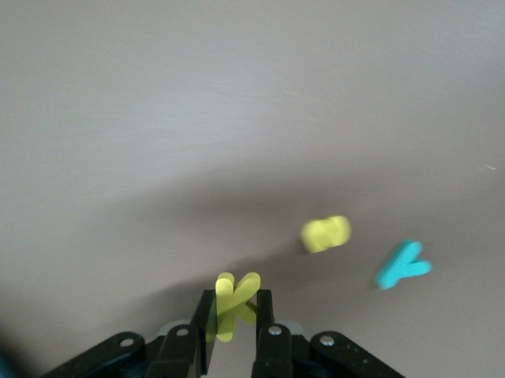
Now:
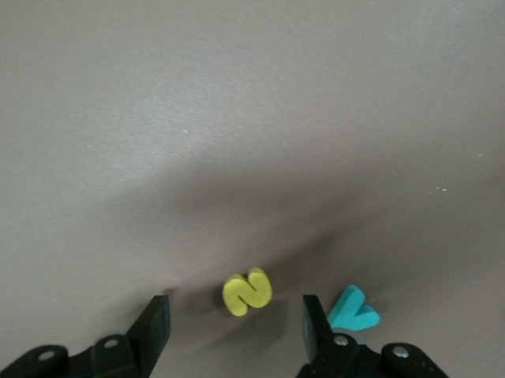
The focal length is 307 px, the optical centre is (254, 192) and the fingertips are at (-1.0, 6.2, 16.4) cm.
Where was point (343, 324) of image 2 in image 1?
[398, 270]
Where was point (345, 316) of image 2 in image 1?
[401, 263]
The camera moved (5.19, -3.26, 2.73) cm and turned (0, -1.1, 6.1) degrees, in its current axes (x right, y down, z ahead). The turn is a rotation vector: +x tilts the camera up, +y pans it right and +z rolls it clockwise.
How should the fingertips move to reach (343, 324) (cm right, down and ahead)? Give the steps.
Same point in image 1: (398, 270)
Lens distortion: small
With the camera's turn undone = (398, 270) rotated by (0, 1.1, -6.1) degrees = (413, 255)
Disparity in x = 413 − 343 = 70 px
Pixels from centre = 413 − 254 = 159 px
Depth = (focal length × move right − pixels from centre × move ahead) ÷ disparity = (307 × 5.19 − 159 × 2.73) ÷ 70 = (1593.33 − 434.07) ÷ 70 = 1159.26 ÷ 70 = 16.6 cm
Right of the camera = (x − centre x) × depth ÷ focal length = (343 − 254) × 16.6 ÷ 307 = 4.8 cm
Down from the camera = (y − centre y) × depth ÷ focal length = (324 − 192) × 16.6 ÷ 307 = 7.1 cm
From the fingertips = (right, down, depth) − fingertips = (4.8, 7.1, 16.6) − (-1.0, 6.2, 16.4) = (5.8, 0.9, 0.2) cm
Between the fingers? no
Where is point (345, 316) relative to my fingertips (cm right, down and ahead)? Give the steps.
Same point in image 1: (401, 263)
Lens distortion: small
With the camera's turn undone = (401, 263) rotated by (0, 1.1, -6.1) degrees = (415, 247)
Disparity in x = 415 − 345 = 70 px
Pixels from centre = 415 − 254 = 161 px
Depth = (focal length × move right − pixels from centre × move ahead) ÷ disparity = (307 × 5.19 − 161 × 2.73) ÷ 70 = (1593.33 − 439.53) ÷ 70 = 1153.8 ÷ 70 = 16.5 cm
Right of the camera = (x − centre x) × depth ÷ focal length = (345 − 254) × 16.5 ÷ 307 = 4.9 cm
Down from the camera = (y − centre y) × depth ÷ focal length = (316 − 192) × 16.5 ÷ 307 = 6.7 cm
From the fingertips = (right, down, depth) − fingertips = (4.9, 6.7, 16.5) − (-1.0, 6.2, 16.4) = (5.9, 0.5, 0.1) cm
Between the fingers? no
